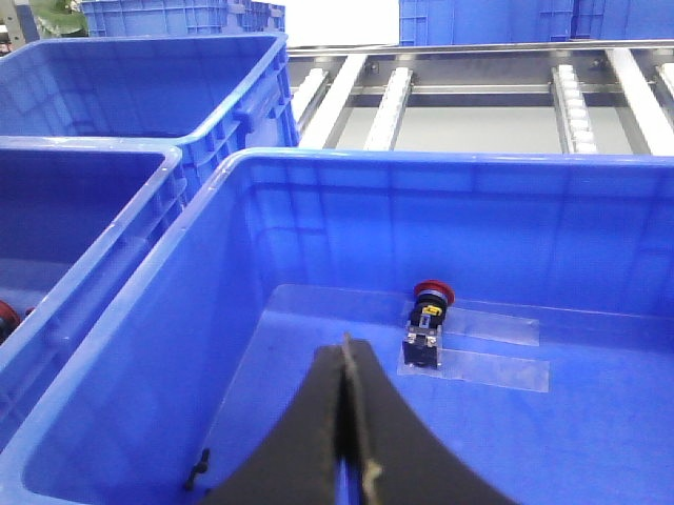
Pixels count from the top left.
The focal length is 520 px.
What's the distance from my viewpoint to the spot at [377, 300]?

20.6 inches

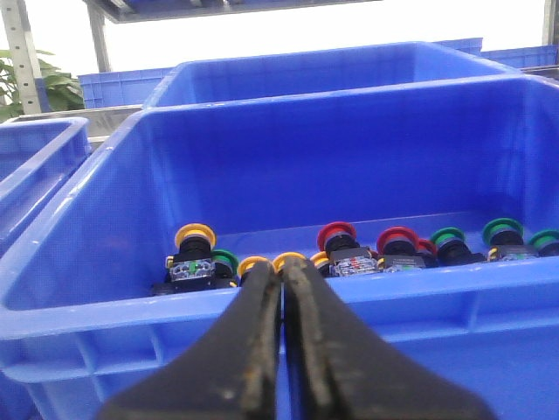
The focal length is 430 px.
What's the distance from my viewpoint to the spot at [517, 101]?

18.2 inches

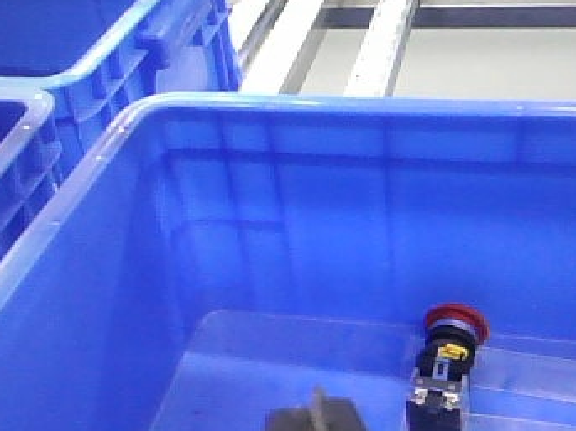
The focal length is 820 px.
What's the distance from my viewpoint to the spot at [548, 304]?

19.0 inches

